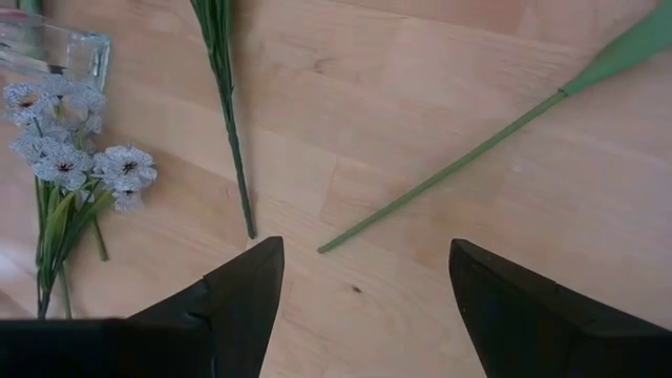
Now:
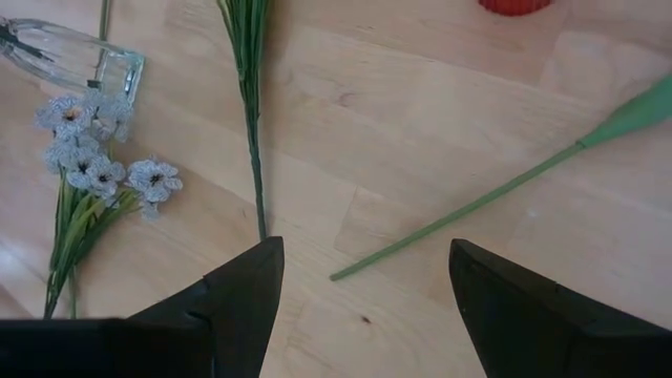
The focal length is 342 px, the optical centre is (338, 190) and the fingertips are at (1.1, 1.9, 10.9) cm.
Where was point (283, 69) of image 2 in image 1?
[253, 39]
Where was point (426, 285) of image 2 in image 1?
[414, 249]
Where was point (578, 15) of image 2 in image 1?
out of view
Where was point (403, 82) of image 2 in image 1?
[379, 42]
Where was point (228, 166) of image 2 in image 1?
[207, 145]
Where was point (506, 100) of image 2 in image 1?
[485, 52]
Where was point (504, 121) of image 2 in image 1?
[484, 74]
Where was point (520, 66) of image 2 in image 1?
[498, 15]
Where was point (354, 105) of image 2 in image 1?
[330, 71]
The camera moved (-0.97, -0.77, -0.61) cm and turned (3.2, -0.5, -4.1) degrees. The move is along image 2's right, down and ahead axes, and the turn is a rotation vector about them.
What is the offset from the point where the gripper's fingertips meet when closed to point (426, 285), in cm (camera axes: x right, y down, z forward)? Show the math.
Match in image 1: (414, 249)
Lens distortion: small
With the camera's turn undone = (414, 249) rotated by (-3.2, 0.5, 4.1) degrees = (413, 274)
Disparity in x = 413 - 426 = -13 px
Pixels from centre = 413 - 338 = 75 px
Depth = (focal length * move right - pixels from centre * move ahead) / disparity = (342 * (-0.97) - 75 * (-0.61)) / (-13) = (-331.74 - (-45.75)) / (-13) = -285.99 / (-13) = 22.0 cm
Right of the camera = (x - centre x) * depth / focal length = (426 - 338) * 22.0 / 342 = 5.7 cm
Down from the camera = (y - centre y) * depth / focal length = (285 - 190) * 22.0 / 342 = 6.1 cm
From the fingertips = (right, down, depth) - fingertips = (5.7, 6.1, 22.0) - (1.1, 1.9, 10.9) = (4.6, 4.2, 11.1) cm
Between the fingers? no
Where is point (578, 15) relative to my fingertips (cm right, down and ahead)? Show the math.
Match in image 1: out of view, so can't triangulate
Depth by eye ≈ 19.0 cm
Right of the camera ≈ 13.5 cm
Down from the camera ≈ -9.9 cm
From the fingertips = (right, down, depth) - fingertips = (13.5, -9.9, 19.0) - (1.1, 1.9, 10.9) = (12.4, -11.8, 8.1) cm
Between the fingers? no
